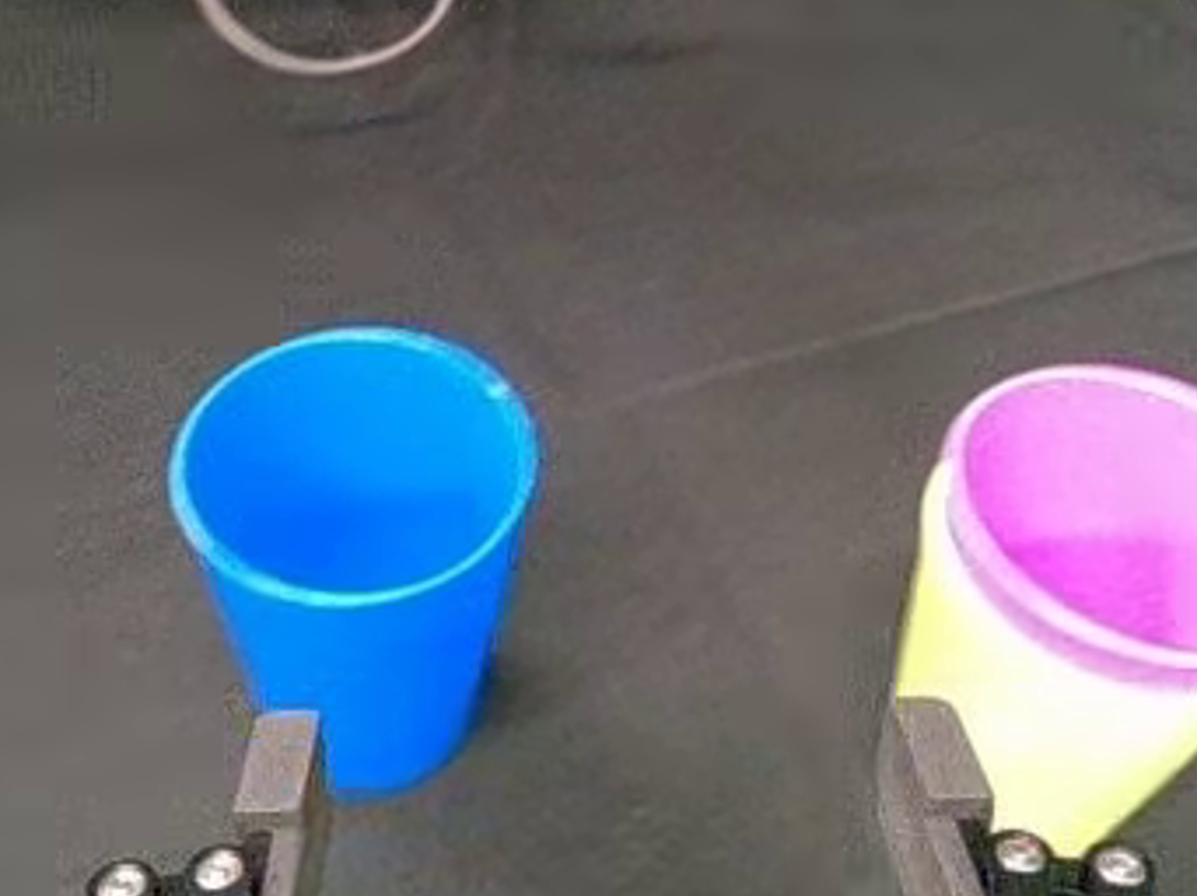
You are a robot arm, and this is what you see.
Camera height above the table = 0.268 meters.
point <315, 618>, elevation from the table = 0.077 meters.
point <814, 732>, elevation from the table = 0.000 meters.
